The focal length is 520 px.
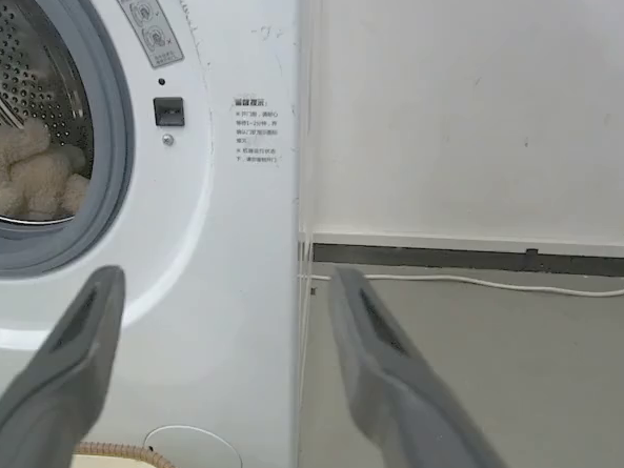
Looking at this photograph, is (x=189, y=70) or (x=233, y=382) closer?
(x=189, y=70)

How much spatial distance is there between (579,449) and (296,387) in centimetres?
43.7

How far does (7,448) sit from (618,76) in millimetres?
976

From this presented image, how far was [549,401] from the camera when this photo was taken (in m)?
0.783

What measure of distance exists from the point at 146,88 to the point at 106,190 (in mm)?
95

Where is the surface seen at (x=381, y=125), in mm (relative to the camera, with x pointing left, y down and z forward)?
(-111, -183, 911)

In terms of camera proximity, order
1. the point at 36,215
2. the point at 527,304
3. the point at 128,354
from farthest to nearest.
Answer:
the point at 527,304
the point at 36,215
the point at 128,354

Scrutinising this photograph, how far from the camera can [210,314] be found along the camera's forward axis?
44.4cm

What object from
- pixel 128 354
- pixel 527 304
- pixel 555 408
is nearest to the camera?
pixel 128 354

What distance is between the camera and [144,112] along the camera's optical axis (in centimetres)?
37.6

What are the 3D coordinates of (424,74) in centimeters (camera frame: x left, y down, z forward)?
(-17.2, -25.4, 86.9)

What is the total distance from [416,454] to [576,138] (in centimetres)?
94.4

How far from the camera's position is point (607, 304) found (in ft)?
3.198

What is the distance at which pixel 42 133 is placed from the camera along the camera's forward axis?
2.073 feet

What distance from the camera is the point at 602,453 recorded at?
27.97 inches

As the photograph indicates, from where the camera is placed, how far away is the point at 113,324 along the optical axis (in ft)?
0.293

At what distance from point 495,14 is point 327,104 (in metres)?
0.270

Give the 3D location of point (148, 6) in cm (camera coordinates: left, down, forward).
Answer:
(11.1, -15.5, 33.8)

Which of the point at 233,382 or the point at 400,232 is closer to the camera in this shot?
the point at 233,382

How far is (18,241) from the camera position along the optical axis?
487mm

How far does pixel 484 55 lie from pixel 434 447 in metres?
0.865

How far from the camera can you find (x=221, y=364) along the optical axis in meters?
0.475
